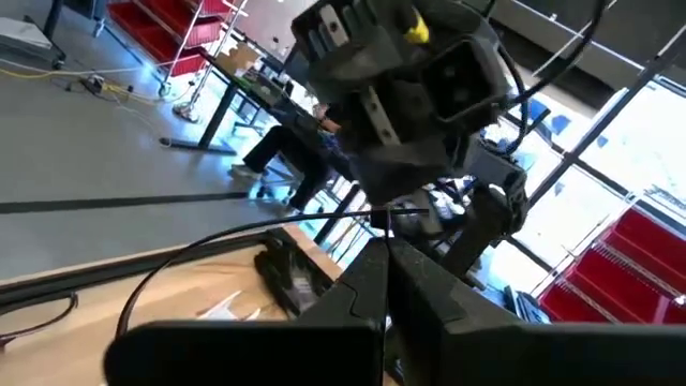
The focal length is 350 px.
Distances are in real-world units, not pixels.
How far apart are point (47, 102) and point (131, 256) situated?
262.4 centimetres

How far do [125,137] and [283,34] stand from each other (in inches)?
68.59

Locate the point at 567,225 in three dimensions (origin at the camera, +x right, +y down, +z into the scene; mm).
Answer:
(1720, 230, 2675)

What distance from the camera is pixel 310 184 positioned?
292.0cm

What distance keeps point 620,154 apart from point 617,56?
721mm

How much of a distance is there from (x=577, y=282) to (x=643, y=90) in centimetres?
150.3

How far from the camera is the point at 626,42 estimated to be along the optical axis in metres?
2.49

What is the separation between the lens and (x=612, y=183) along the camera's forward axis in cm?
256.3

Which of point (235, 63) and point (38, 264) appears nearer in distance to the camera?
point (38, 264)

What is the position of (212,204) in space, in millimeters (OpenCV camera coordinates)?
(-1006, 61, 2614)

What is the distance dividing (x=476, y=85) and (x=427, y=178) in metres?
0.07

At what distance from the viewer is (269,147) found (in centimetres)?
309.3

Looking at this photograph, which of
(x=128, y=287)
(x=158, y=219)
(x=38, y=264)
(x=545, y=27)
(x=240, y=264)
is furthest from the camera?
(x=545, y=27)

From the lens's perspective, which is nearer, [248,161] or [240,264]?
[240,264]

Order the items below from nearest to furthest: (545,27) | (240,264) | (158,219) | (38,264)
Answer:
(240,264) → (38,264) → (158,219) → (545,27)

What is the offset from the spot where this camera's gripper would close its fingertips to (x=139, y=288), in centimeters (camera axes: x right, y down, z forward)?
(-32.5, 12.3, 41.6)

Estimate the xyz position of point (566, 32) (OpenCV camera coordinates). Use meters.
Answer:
(1.687, -1.251, 2.628)

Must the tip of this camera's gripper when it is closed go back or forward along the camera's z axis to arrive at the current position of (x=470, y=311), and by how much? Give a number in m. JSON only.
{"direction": "back", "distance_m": 0.047}

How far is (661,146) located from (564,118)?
25.51 inches

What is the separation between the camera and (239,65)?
7.870 ft

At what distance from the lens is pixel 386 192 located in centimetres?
25.9

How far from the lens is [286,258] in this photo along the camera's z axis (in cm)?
75.2

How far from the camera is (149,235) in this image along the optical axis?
197.7cm

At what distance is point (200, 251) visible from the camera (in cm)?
68.6

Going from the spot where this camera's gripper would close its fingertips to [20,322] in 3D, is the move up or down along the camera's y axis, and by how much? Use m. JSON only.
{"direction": "down", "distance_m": 0.127}

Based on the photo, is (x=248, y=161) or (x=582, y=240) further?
(x=248, y=161)

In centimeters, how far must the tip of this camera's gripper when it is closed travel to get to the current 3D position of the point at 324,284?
71.0
